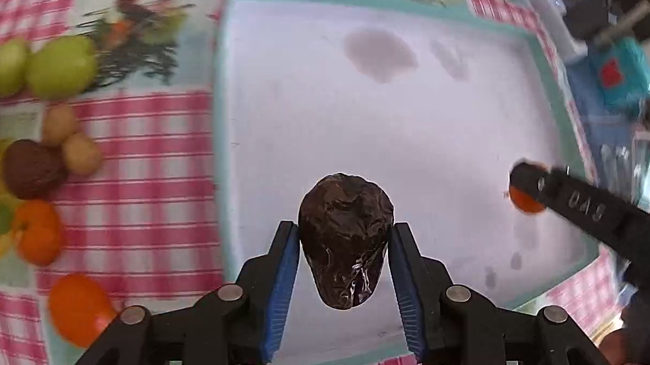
Input: If only the left half of the picture were blacked out, would the tangerine @ <81, 309> be mostly blacked out too?
Output: yes
Input: Of the dark wrinkled avocado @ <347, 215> or the tangerine @ <81, 309>, which one would someone be wrong to call the one on the right in this photo?
Output: the tangerine
Input: Once the picture is rotated 180 degrees, which would have the larger top-origin y pixel value, the dark wrinkled avocado or the tangerine @ <81, 309>?
Output: the dark wrinkled avocado
